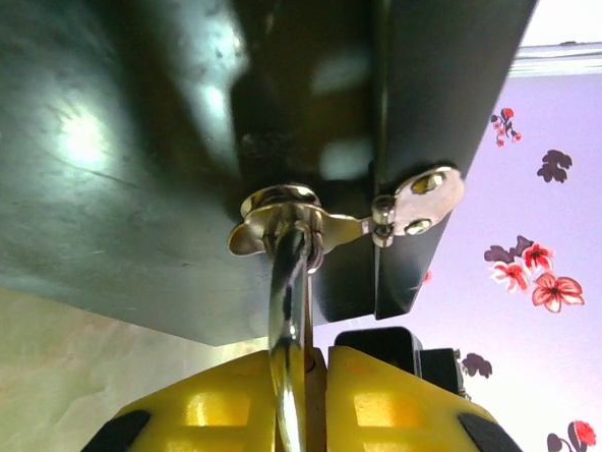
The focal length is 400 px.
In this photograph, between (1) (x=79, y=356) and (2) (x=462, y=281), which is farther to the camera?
(2) (x=462, y=281)

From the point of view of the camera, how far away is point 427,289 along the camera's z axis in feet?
2.04

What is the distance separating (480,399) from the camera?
57.3 centimetres

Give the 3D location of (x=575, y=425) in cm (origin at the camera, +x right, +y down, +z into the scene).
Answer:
(37.4, 27.1, 54.9)

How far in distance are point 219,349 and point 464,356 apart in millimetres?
432

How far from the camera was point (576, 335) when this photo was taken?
57.5 cm

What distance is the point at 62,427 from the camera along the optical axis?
0.489 ft

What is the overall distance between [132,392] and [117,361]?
0.02m

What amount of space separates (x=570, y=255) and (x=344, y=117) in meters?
0.67

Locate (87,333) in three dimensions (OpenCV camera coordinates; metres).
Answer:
(-0.087, 0.044, 0.161)

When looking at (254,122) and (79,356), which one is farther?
(79,356)

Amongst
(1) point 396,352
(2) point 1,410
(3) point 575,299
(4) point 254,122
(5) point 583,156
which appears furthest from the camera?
(5) point 583,156

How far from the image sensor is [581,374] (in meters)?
0.56

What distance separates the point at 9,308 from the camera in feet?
0.41

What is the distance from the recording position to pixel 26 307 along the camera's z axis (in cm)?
13.2

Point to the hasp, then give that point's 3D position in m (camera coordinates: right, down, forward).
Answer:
[287, 216], at (-0.003, -0.002, 0.077)

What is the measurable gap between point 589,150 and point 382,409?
732mm

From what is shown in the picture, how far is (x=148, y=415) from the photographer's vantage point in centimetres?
6.2
